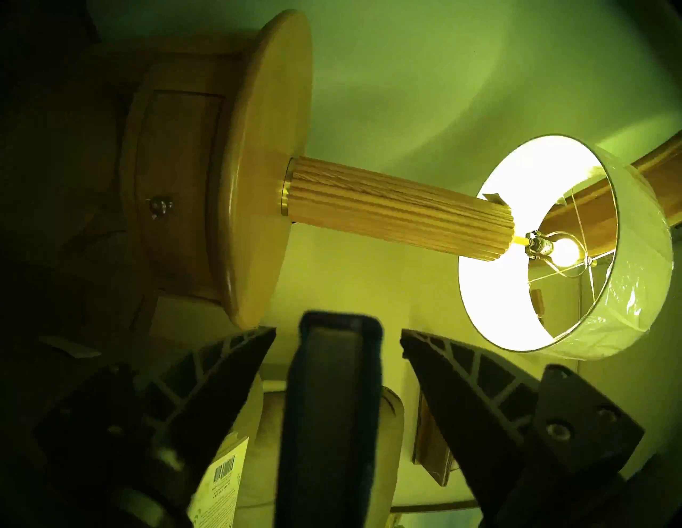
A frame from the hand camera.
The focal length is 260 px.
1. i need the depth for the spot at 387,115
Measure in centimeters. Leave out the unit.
68.8
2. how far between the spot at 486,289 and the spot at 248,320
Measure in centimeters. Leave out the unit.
63.0
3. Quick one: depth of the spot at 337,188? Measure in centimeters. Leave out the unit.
42.5
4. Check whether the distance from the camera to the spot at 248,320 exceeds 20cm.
Yes
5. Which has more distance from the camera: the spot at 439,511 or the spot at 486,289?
spot at 439,511
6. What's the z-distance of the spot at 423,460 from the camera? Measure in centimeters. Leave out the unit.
111.0
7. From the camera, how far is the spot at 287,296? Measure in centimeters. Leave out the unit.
120.0
